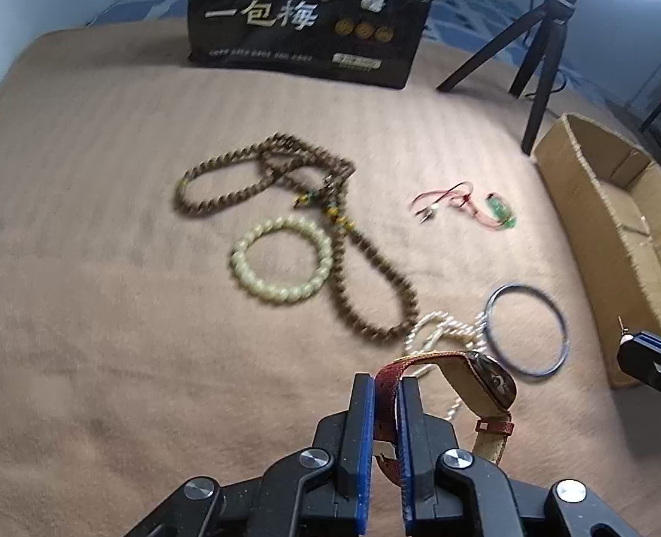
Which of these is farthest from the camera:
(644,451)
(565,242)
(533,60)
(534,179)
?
(533,60)

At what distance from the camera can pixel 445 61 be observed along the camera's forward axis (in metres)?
0.415

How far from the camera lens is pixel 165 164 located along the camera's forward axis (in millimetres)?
251

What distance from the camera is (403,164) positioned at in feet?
0.943

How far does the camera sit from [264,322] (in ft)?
0.660

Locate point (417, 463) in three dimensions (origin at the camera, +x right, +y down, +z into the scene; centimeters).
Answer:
(1.8, 4.3, 7.2)

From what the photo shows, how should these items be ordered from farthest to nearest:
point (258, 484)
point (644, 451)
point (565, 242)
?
point (565, 242)
point (644, 451)
point (258, 484)

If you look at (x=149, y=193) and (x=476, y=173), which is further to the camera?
(x=476, y=173)

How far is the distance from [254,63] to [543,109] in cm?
30.6

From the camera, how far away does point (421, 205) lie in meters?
0.266

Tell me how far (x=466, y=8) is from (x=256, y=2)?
0.647 m

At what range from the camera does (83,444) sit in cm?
14.8

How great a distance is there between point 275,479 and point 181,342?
137 mm

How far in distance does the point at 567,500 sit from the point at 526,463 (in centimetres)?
15.7

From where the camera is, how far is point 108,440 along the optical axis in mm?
153

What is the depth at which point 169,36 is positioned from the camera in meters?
0.359

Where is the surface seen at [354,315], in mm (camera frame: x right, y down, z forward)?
(13, 27, 207)

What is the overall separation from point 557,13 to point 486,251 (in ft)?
0.884

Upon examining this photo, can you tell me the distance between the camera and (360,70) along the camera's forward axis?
337 mm

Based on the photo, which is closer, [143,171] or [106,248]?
[106,248]

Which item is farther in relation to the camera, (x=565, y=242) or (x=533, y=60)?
(x=533, y=60)

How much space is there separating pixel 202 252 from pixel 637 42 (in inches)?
86.38

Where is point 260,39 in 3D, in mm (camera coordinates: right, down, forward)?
(-78, -229, 316)
